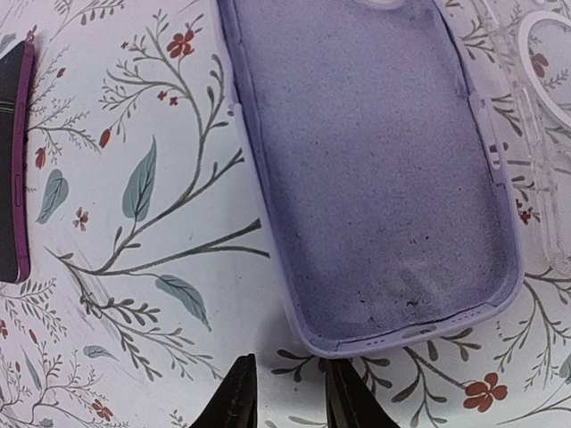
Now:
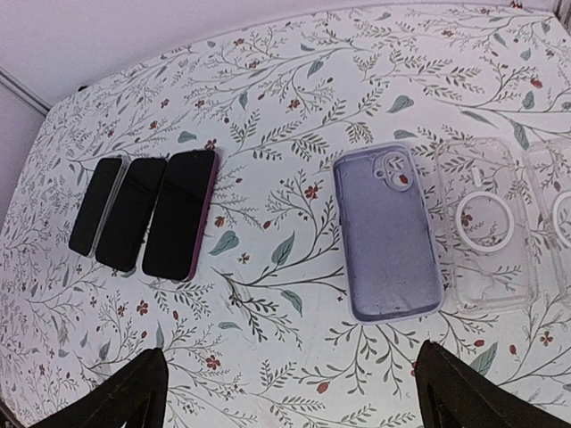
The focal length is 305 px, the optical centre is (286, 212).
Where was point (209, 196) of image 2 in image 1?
[22, 118]
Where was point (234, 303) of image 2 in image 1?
[89, 311]
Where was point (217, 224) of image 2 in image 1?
[38, 163]
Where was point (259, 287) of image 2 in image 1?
[115, 275]
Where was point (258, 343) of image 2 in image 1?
[150, 383]
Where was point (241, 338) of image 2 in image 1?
[121, 373]
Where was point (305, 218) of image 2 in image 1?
[173, 100]
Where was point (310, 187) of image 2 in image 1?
[177, 36]
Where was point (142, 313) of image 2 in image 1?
[4, 335]
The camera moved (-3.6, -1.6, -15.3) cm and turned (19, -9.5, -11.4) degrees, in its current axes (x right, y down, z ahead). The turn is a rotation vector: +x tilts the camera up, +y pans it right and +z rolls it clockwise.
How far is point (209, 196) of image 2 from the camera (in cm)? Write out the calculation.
Same point in image 1: (22, 118)
Lens distortion: too large to triangulate
Depth by eye: about 30.9 cm
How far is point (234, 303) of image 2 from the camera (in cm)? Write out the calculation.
Same point in image 1: (89, 311)
Lens distortion: too large to triangulate
Depth by eye: about 26.3 cm
